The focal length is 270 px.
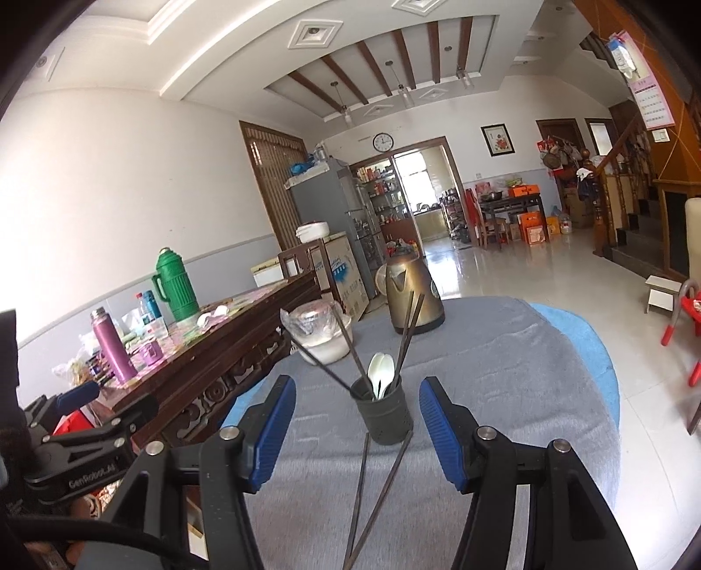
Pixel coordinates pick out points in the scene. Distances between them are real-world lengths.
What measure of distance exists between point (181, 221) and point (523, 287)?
2.90 metres

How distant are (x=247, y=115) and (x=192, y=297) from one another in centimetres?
276.6

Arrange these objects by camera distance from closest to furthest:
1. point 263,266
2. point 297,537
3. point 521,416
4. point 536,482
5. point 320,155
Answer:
point 536,482
point 297,537
point 521,416
point 263,266
point 320,155

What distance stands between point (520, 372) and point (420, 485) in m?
0.28

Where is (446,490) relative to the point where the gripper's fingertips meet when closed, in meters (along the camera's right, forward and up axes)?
(0.116, 0.145, -0.196)

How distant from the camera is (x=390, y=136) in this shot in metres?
3.99

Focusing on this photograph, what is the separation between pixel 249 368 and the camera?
30.29 inches

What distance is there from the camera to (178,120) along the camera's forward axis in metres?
1.53

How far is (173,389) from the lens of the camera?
0.51 meters

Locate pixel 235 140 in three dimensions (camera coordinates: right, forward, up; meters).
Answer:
(-1.256, 2.247, 1.781)

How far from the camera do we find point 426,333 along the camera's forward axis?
2.330 ft

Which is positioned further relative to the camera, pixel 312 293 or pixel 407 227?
pixel 407 227

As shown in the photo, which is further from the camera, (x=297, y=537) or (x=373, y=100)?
(x=373, y=100)

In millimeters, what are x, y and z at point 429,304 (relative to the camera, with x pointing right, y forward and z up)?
(199, 704, 11)

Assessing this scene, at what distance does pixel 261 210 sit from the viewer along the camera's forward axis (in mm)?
2551

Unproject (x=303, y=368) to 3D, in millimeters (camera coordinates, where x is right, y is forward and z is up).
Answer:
(-144, 743, -169)

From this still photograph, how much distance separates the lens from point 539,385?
0.37 metres

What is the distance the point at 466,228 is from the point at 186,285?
469.0 centimetres

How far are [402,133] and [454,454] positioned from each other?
4987 millimetres

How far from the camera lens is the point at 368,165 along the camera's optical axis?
4310 millimetres

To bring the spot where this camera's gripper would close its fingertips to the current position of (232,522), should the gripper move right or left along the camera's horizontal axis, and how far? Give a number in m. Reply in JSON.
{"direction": "left", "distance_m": 0.031}

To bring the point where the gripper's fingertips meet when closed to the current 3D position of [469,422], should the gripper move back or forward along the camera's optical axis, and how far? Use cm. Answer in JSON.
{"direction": "back", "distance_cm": 4.5}

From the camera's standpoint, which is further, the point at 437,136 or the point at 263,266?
the point at 437,136

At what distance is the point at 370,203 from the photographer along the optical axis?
164.91 inches

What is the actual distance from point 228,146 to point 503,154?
4.17 m

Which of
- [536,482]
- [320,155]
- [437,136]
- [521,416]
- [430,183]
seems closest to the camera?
[536,482]

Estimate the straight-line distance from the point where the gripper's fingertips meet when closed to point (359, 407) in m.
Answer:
0.27
